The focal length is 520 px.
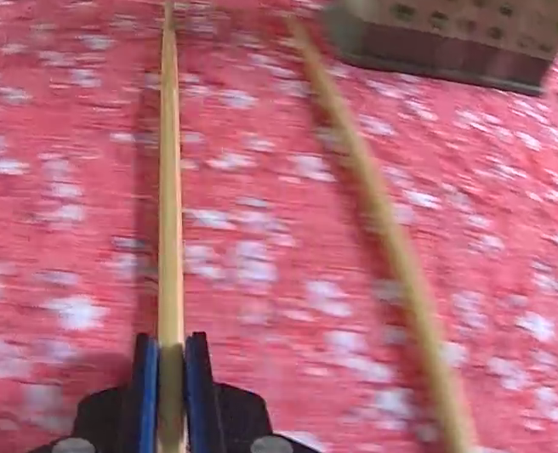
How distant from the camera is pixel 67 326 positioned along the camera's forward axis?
0.410 feet

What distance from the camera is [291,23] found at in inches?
9.58

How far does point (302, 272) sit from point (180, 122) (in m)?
0.072

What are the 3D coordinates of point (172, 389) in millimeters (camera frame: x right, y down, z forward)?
(-24, 38, 115)

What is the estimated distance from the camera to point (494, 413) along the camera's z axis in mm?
138

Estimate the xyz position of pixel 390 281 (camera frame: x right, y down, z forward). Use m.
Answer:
(0.035, 0.017, 0.158)

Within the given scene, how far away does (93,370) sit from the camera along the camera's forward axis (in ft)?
0.392

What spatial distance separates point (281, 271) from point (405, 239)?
45 millimetres

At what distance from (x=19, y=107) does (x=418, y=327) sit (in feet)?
0.510

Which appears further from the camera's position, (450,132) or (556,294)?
(450,132)

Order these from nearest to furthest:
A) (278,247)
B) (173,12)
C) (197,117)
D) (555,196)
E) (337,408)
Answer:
(337,408) < (278,247) < (197,117) < (555,196) < (173,12)

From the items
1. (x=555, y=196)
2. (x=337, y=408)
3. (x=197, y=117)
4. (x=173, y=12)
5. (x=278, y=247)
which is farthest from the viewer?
(x=173, y=12)

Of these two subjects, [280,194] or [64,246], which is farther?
[280,194]

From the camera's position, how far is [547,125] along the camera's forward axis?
24.6 centimetres

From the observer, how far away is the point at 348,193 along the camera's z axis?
179 mm

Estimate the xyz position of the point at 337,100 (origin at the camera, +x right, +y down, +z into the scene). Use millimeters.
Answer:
(25, -50, 206)

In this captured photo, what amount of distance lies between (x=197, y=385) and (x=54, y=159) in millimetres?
100

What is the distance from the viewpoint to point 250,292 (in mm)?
145

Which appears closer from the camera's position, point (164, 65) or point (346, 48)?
point (164, 65)

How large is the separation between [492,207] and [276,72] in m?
0.104

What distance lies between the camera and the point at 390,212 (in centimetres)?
17.4

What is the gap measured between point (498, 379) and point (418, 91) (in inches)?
5.42

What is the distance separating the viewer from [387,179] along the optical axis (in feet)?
0.616
